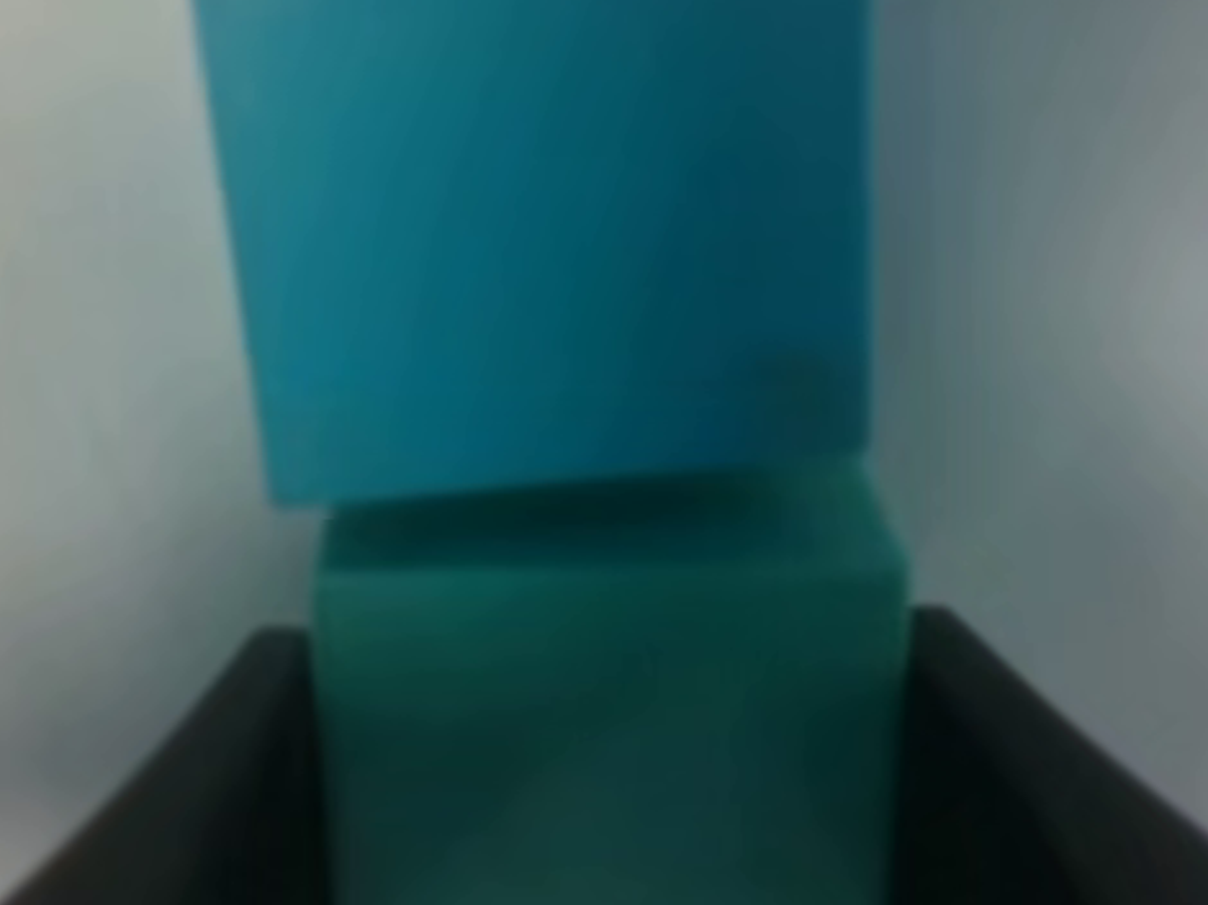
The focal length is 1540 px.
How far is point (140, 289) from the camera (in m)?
0.133
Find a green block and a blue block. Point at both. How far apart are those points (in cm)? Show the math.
Green block: pixel (612, 700), depth ≈ 11.1 cm
Blue block: pixel (538, 70), depth ≈ 8.9 cm
Offset across the image ≈ 4.2 cm
Depth offset = 11.1 − 8.9 = 2.2 cm
Total distance = √(offset across the image² + depth offset²) = √(4.2² + 2.2²) = 4.7 cm
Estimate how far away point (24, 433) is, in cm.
13.6
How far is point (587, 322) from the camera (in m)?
0.094
